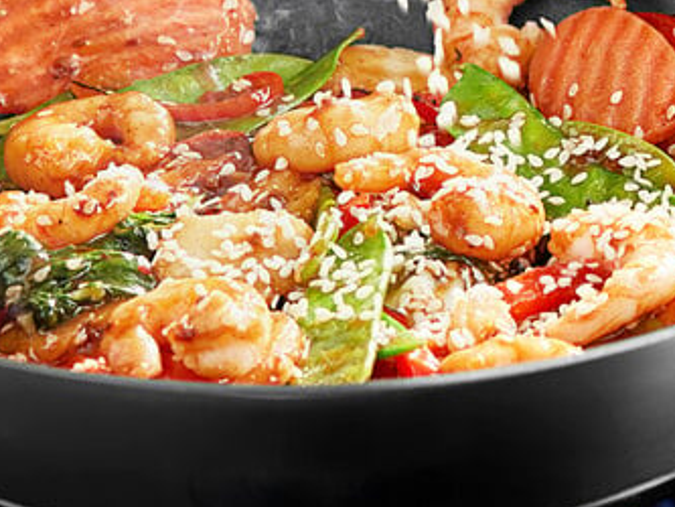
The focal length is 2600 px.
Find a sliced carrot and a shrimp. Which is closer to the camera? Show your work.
Sliced carrot: pixel (88, 29), depth ≈ 53.8 cm
Shrimp: pixel (201, 333), depth ≈ 40.2 cm
Comparison: 40.2 < 53.8
Answer: shrimp
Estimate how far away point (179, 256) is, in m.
0.454
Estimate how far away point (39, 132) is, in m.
0.498
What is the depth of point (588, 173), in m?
0.492
